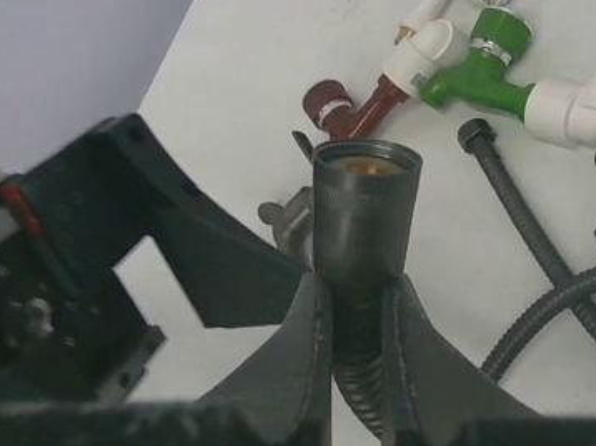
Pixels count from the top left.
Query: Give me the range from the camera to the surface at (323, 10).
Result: 611 mm
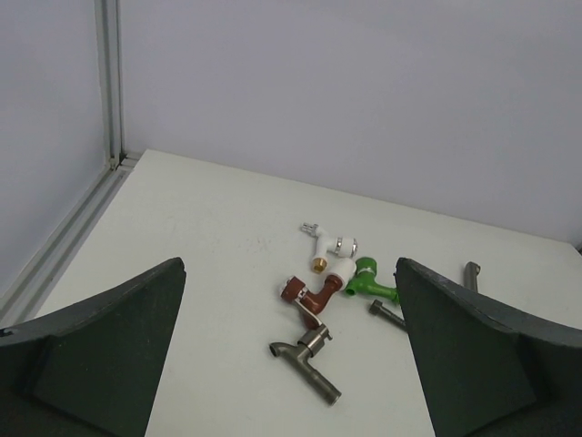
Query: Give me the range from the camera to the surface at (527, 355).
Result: 65 mm
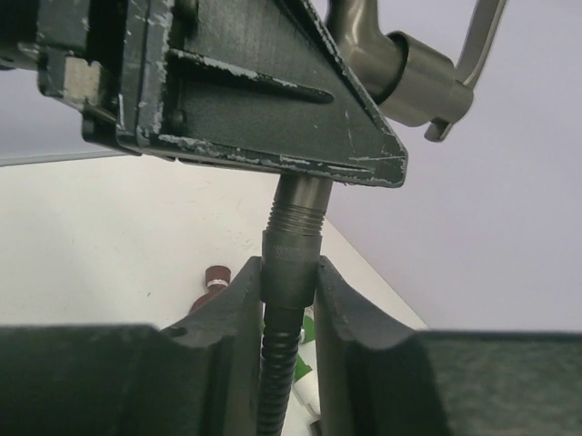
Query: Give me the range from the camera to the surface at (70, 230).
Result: 501 mm
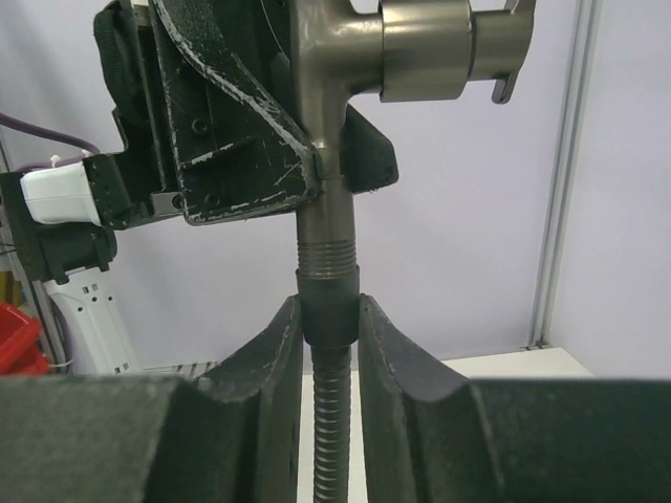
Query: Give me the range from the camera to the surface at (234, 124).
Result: 148 mm
